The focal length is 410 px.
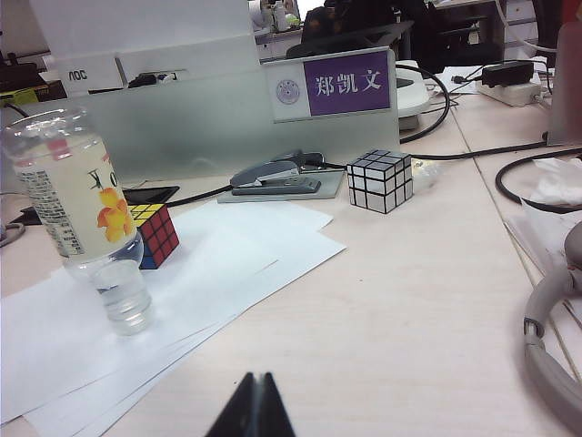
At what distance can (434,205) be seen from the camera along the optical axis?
50.2 cm

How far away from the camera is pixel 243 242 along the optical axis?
0.499 meters

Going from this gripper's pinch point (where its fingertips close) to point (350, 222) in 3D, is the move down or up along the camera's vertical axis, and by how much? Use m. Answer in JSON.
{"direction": "up", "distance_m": 0.031}

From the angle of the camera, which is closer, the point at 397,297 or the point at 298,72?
the point at 397,297

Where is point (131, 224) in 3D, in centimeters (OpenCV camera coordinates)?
(-14.0, 0.6, 35.3)

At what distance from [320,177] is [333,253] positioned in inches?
7.99

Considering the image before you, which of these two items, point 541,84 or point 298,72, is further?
point 541,84

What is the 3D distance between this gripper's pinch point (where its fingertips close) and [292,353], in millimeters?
245

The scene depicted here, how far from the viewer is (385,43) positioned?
836 mm

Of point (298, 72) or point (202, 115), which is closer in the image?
point (298, 72)

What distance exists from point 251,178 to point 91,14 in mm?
541

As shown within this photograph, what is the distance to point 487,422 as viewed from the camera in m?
0.254

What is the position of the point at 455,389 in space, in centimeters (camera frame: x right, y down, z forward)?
(10.6, 11.5, 27.8)

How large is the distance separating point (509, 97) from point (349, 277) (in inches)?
22.93

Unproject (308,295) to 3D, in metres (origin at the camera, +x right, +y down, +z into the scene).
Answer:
(0.012, 0.074, 0.391)

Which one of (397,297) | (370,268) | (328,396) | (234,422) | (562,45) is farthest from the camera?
(562,45)

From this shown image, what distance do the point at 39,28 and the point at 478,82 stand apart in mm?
981

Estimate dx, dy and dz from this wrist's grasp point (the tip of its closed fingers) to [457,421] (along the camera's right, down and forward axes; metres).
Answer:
(0.109, 0.089, 0.162)

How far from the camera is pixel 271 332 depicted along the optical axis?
1.166 ft

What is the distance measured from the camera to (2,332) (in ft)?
1.385

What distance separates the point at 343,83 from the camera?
1.968ft

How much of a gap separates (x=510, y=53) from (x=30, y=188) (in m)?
3.744

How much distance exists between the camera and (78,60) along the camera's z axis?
0.912 m

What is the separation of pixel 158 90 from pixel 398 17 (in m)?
2.818

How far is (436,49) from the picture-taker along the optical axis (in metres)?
3.088

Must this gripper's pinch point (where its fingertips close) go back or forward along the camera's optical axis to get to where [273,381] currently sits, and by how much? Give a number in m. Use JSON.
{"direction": "forward", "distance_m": 0.213}

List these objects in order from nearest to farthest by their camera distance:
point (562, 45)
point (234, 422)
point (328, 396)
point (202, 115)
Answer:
1. point (234, 422)
2. point (328, 396)
3. point (562, 45)
4. point (202, 115)
